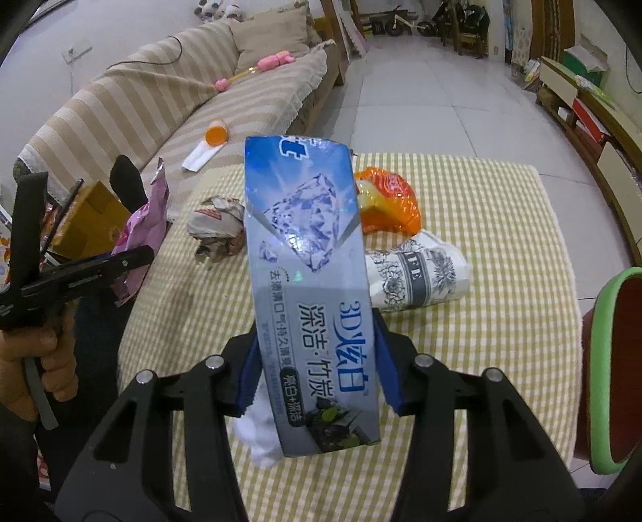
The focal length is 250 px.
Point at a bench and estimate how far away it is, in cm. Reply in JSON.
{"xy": [501, 224], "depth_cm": 21.2}
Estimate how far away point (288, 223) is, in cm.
9.8
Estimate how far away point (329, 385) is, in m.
0.094
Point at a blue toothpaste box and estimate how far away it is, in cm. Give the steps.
Position in the image: (309, 273)
Opposite edges: (253, 300), (367, 284)
Size in pixels = √((367 − 253)² + (300 − 284)²) = 115 px
Actual size ≈ 4.7 cm
Depth = focal length × actual size / size in pixels = 250 × 4.7 / 115 = 10.2 cm
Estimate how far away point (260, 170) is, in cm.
9.8
